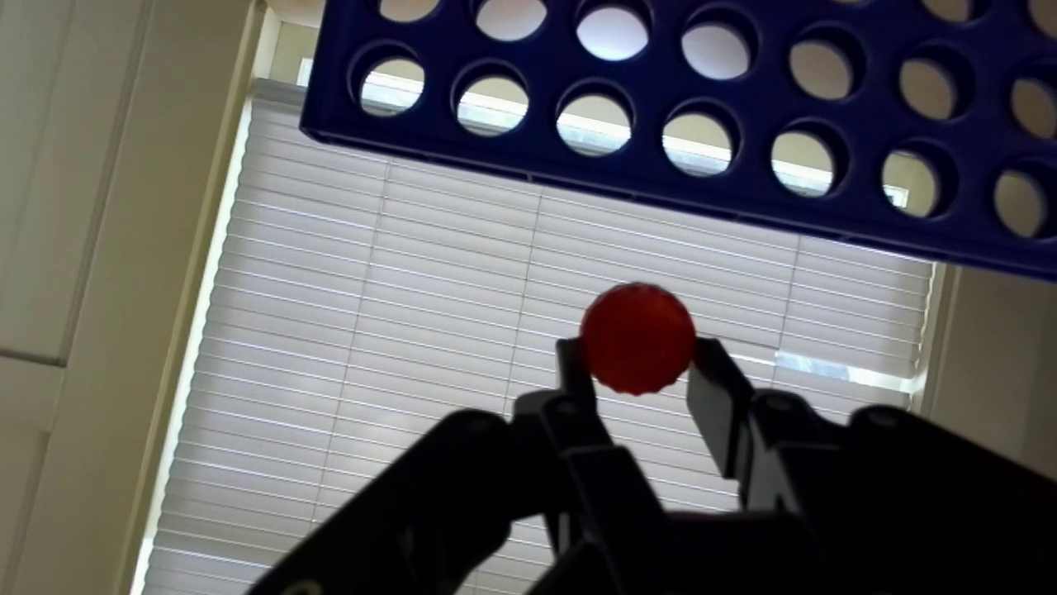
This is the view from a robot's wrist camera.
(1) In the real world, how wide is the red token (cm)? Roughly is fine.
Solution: 3cm.
